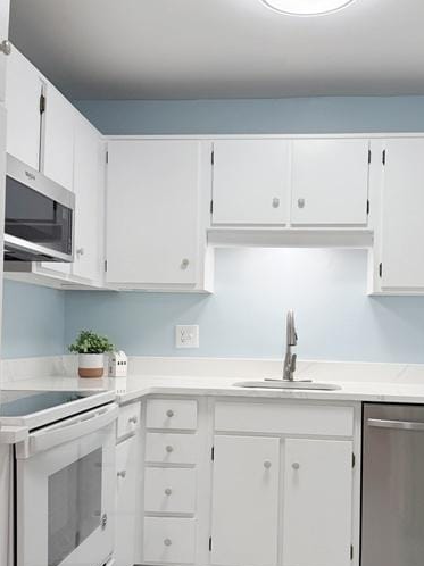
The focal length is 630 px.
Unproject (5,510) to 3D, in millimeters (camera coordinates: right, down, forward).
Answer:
(-510, 563, 1546)

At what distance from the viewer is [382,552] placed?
2610mm

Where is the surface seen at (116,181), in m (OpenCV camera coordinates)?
(-0.48, -0.51, 3.24)

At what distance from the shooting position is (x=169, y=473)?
9.22ft

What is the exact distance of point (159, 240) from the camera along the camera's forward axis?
319 centimetres

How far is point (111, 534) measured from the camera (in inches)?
89.5

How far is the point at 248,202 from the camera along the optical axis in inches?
123

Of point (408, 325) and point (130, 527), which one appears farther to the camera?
point (408, 325)

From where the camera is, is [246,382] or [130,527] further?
[246,382]

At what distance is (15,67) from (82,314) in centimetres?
157

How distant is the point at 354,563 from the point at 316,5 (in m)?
2.27

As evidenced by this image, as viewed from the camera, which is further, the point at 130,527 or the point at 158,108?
the point at 158,108

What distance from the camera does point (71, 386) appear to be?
2622 mm

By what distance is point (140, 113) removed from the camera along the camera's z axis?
11.7ft

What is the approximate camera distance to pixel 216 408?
9.16ft

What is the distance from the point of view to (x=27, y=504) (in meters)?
1.60

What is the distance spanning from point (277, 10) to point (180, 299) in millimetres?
1581

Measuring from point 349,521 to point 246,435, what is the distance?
1.92 ft

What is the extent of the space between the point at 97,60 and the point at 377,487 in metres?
2.37

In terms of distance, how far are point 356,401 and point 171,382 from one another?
0.89 m

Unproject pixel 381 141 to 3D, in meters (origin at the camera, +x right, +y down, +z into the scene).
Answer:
(0.82, -0.69, 3.05)
